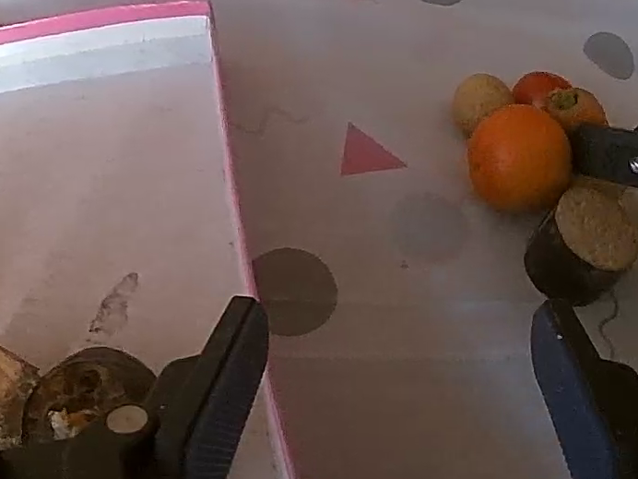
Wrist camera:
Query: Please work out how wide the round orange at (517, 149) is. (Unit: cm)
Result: around 3.6 cm
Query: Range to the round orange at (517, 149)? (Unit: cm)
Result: around 18.6 cm
